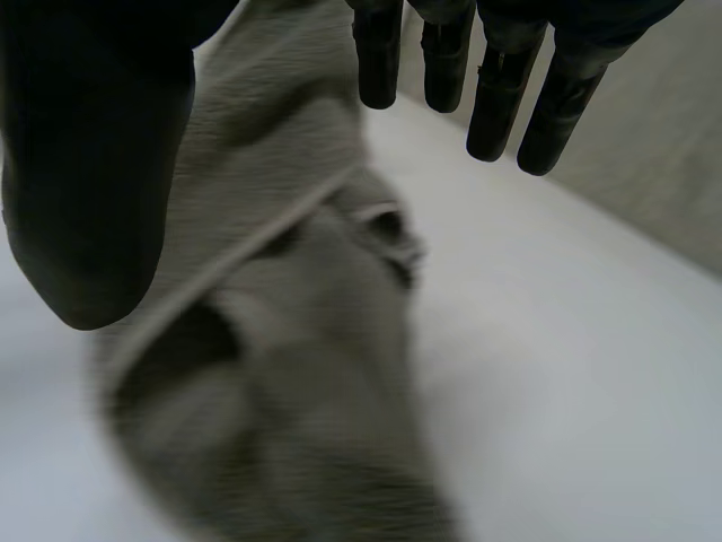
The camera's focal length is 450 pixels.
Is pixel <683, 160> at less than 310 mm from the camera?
no
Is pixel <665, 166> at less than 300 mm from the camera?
no
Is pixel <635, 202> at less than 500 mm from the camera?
no
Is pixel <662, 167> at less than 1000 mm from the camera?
yes
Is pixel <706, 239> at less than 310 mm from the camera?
no
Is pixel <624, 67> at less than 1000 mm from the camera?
yes
